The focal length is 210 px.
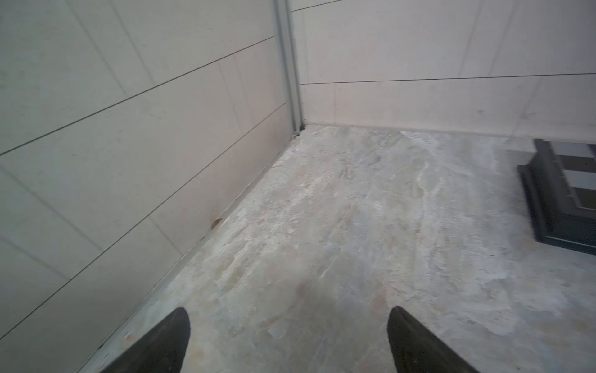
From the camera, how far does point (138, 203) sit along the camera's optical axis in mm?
262

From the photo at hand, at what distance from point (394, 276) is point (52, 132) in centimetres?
34.7

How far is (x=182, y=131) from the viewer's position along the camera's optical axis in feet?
0.962

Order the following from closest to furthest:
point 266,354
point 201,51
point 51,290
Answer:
point 266,354 < point 51,290 < point 201,51

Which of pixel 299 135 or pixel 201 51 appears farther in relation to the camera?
pixel 299 135

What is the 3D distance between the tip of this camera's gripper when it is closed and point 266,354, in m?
0.119

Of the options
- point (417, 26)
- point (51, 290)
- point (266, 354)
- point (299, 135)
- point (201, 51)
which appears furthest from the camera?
point (299, 135)

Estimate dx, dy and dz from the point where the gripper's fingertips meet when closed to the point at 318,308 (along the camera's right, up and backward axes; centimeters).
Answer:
(2.7, -5.3, -10.5)

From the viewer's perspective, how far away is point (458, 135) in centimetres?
34.5

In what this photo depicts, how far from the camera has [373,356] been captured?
0.542ft

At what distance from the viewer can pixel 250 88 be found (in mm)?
384

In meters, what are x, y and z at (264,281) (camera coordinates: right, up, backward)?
(-0.029, -0.091, -0.229)

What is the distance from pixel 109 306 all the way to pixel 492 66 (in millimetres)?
611

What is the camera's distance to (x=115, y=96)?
0.223 m

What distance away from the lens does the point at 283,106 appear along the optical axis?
0.478 metres

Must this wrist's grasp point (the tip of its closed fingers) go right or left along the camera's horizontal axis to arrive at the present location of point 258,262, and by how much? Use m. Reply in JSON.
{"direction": "left", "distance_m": 0.039}

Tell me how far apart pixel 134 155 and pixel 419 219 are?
34.7 cm

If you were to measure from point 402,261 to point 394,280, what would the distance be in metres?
0.024

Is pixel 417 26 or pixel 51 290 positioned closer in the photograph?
pixel 51 290

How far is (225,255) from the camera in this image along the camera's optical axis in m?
0.264

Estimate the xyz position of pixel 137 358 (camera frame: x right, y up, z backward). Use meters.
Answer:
(-0.048, -0.048, -0.064)

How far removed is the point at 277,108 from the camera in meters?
0.459

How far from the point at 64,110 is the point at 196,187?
0.162 metres

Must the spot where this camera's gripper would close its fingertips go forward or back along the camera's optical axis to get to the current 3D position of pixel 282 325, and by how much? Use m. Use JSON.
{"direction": "forward", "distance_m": 0.100}

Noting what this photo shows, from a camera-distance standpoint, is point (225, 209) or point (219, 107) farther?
point (225, 209)

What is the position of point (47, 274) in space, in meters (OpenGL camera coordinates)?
(-0.241, -0.075, -0.205)

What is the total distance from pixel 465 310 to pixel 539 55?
34.6cm
